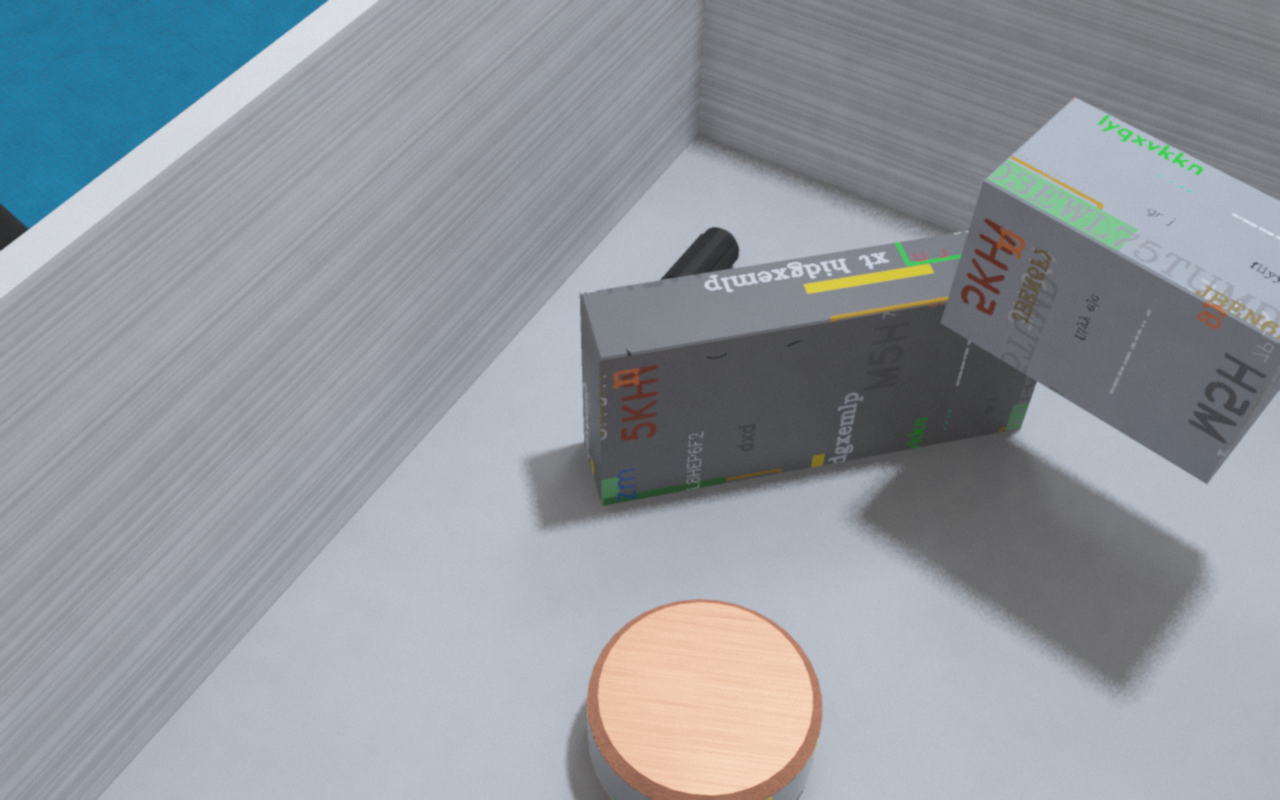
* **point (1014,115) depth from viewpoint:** 649 mm.
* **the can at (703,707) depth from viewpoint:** 499 mm.
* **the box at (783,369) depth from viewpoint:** 558 mm.
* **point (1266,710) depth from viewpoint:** 540 mm.
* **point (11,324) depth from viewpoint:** 381 mm.
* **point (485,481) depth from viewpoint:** 607 mm.
